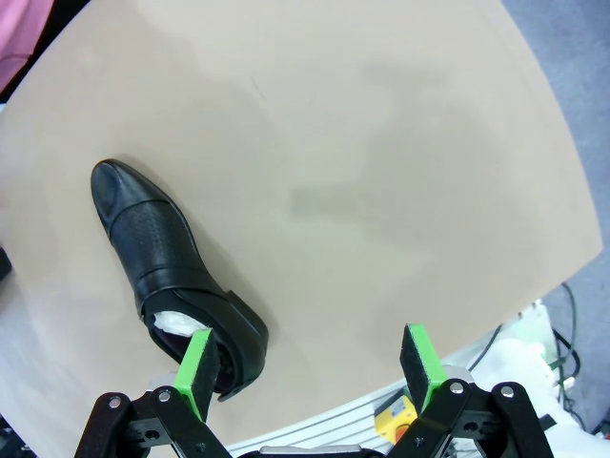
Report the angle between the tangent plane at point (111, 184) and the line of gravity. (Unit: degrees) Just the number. 79
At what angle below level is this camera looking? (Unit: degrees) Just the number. 76
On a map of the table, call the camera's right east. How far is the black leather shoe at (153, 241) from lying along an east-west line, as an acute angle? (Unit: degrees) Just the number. 54
